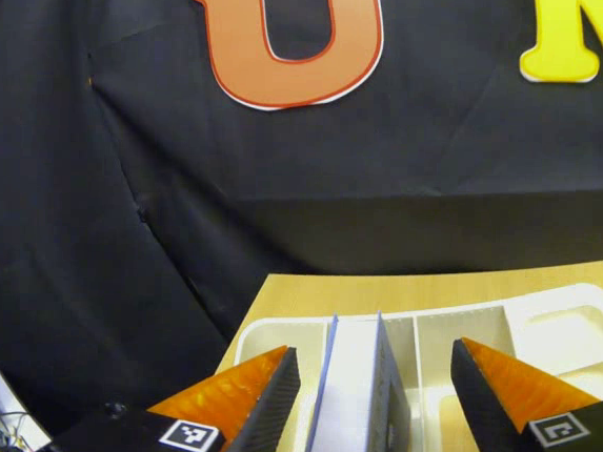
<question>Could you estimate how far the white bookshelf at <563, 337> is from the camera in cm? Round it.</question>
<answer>About 21 centimetres from the camera.</answer>
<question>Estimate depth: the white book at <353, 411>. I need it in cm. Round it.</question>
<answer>Its depth is about 16 centimetres.</answer>
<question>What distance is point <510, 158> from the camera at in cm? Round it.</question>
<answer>Roughly 37 centimetres.</answer>
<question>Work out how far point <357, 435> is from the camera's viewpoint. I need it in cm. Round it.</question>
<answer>14 centimetres.</answer>
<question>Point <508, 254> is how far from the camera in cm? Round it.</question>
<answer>Estimated at 47 centimetres.</answer>
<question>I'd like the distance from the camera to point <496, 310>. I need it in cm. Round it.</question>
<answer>It's roughly 24 centimetres from the lens.</answer>
